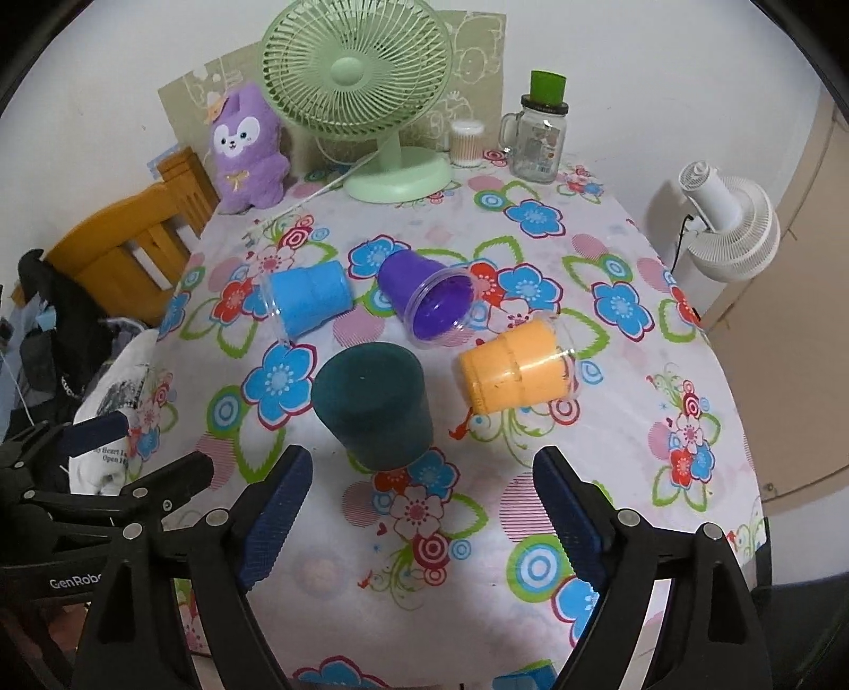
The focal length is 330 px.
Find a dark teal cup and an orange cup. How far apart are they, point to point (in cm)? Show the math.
Dark teal cup: pixel (372, 405), depth ≈ 16.6 cm
Orange cup: pixel (517, 365), depth ≈ 22.6 cm
Difference in the image plane ≈ 9.5 cm
Depth difference = 22.6 - 16.6 = 6.0 cm
Straight-line distance = sqrt(difference in the image plane^2 + depth difference^2) = sqrt(9.5^2 + 6.0^2) = 11.2 cm
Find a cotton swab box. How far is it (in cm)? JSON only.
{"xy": [467, 139], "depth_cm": 43.3}
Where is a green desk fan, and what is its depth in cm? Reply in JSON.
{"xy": [367, 101], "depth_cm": 26.8}
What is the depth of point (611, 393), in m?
0.271
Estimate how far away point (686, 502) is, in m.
0.210
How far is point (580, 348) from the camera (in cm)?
29.6
